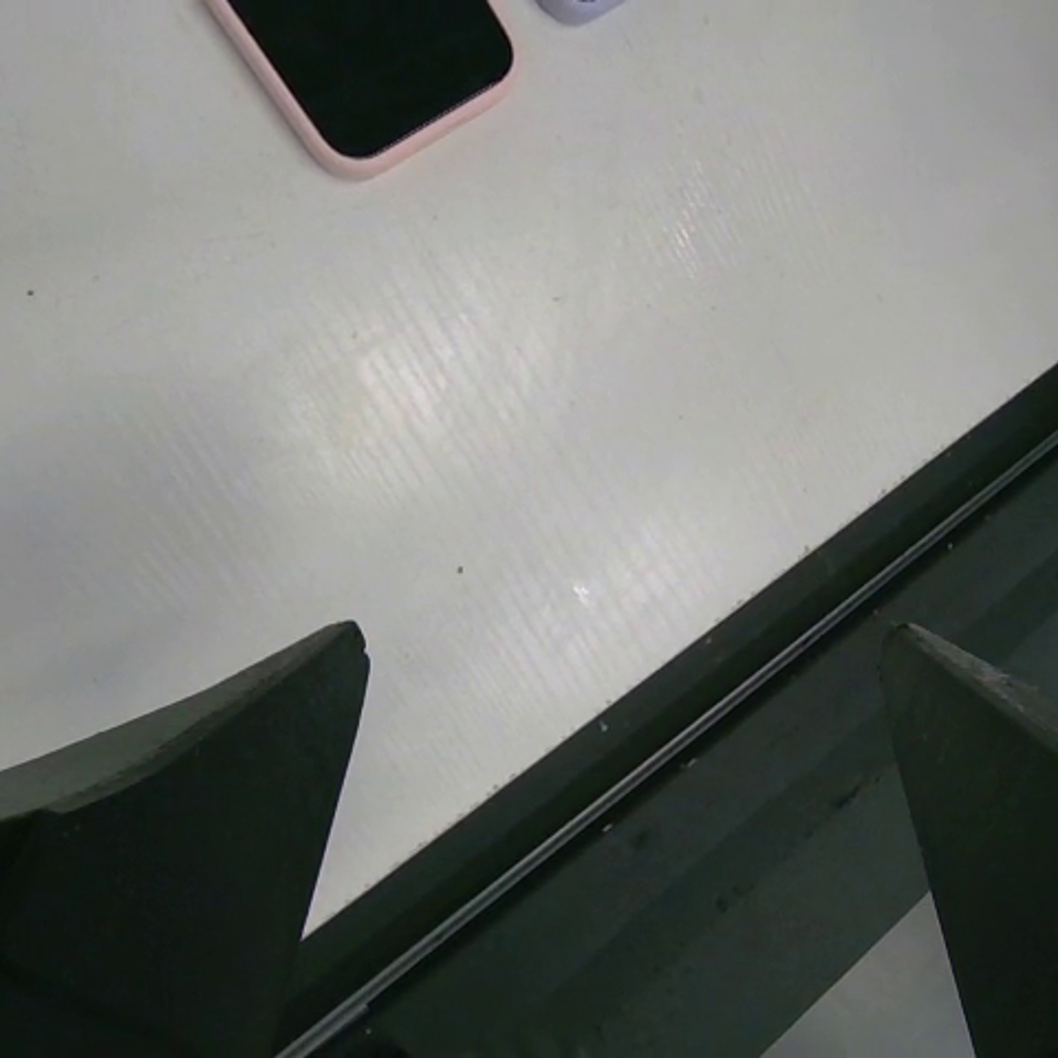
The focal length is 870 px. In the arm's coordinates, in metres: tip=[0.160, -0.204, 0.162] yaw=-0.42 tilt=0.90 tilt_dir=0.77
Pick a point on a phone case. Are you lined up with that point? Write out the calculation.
Phone case: at (349, 166)
Spot straight below the gripper: (432, 566)
Gap right in the picture ≈ -0.026 m
Gap up in the picture ≈ 0.121 m
Picture right, in the arm's axes = (cos(yaw), sin(yaw)) = (cos(-0.42), sin(-0.42)) = (0.913, -0.408)
Picture up, in the arm's axes = (-sin(yaw), cos(yaw)) = (0.408, 0.913)
Move = gap right · picture right + gap up · picture up = -0.026 · (0.913, -0.408) + 0.121 · (0.408, 0.913) = (0.026, 0.121) m
Target = tip + move = (0.160, -0.204) + (0.026, 0.121) = (0.186, -0.083) m
Length of the move = √(0.026² + 0.121²) = 0.124 m
Lined up (within 0.02 m)? 0.124 ≥ 0.02, so no
